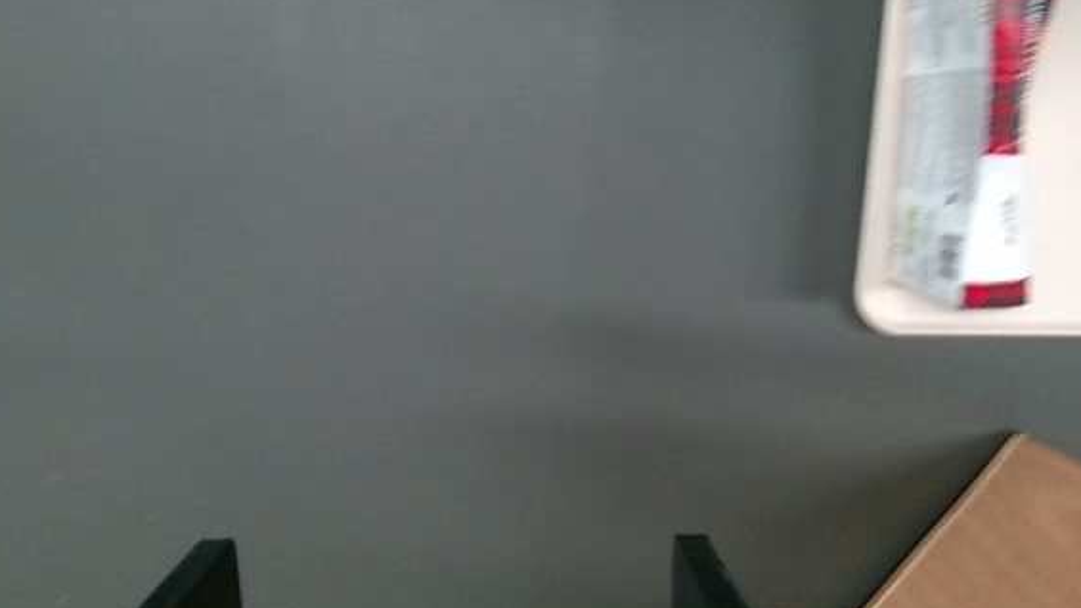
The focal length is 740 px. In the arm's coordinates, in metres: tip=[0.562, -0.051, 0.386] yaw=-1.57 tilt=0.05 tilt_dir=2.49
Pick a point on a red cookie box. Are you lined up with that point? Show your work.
Red cookie box: at (967, 125)
Where the gripper would land: (500, 270)
Gap right in the picture ≈ 0.272 m
Gap up in the picture ≈ 0.096 m
Picture right, in the arm's axes = (cos(yaw), sin(yaw)) = (cos(-1.57), sin(-1.57)) = (0.001, -1.000)
Picture up, in the arm's axes = (-sin(yaw), cos(yaw)) = (1.000, 0.001)
Move = gap right × picture right + gap up × picture up = 0.272 × (0.001, -1.000) + 0.096 × (1.000, 0.001) = (0.096, -0.272) m
Goal = tip + move = (0.562, -0.051) + (0.096, -0.272) = (0.658, -0.323) m
Length of the move = √(0.096² + (-0.272)²) = 0.288 m
Lined up (within 0.02 m)? 0.288 ≥ 0.02, so no
